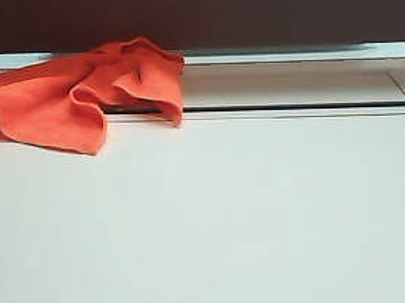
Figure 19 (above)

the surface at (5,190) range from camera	18.7 inches
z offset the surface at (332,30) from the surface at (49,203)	9.2 inches
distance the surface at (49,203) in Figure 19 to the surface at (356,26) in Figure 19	15.6 inches
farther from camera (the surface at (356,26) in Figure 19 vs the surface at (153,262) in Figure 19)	the surface at (356,26) in Figure 19
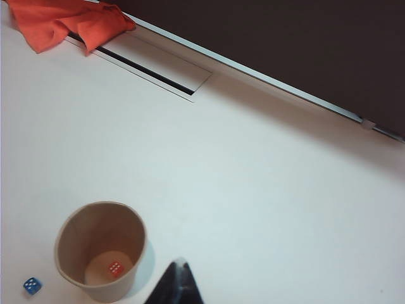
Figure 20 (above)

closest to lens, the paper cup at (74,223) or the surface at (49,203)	the paper cup at (74,223)
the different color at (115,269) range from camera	12.4 inches
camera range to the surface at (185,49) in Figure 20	24.7 inches
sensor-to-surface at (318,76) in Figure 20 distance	20.8 inches
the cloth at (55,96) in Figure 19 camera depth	23.3 inches
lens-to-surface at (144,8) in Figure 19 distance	26.6 inches
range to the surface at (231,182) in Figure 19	19.0 inches
